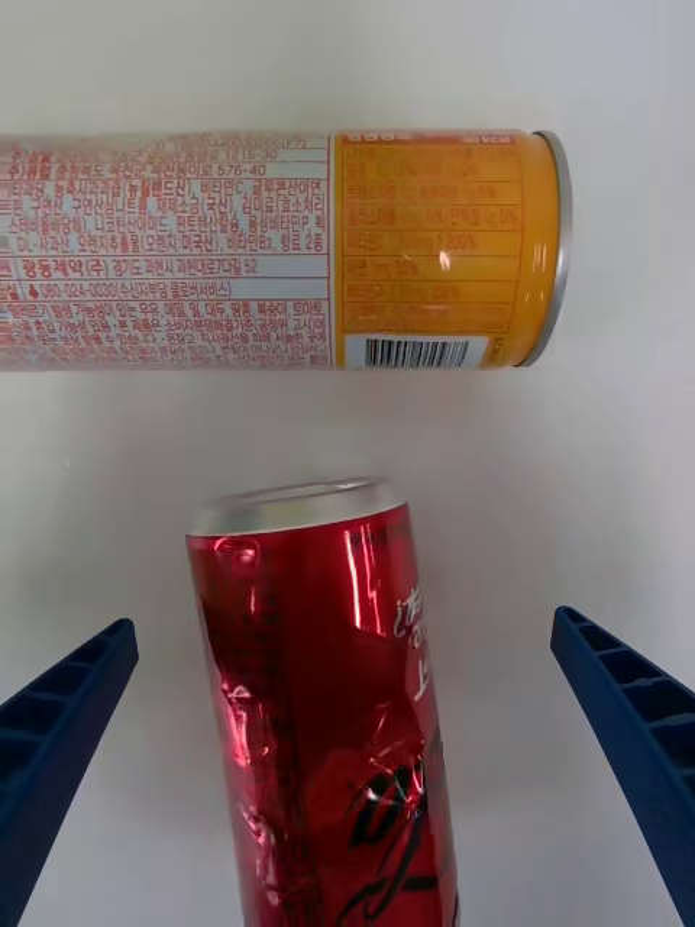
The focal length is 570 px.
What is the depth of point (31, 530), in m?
0.16
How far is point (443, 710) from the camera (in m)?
0.17
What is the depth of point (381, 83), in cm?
15.9
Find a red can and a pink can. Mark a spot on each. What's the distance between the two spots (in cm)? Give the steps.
Red can: at (327, 695), depth ≈ 11.3 cm
Pink can: at (274, 249), depth ≈ 10.8 cm
Offset across the image ≈ 8.8 cm
Depth offset = 11.3 - 10.8 = 0.5 cm
Distance = √(offset across the image² + depth offset²) = √(8.8² + 0.5²) = 8.8 cm
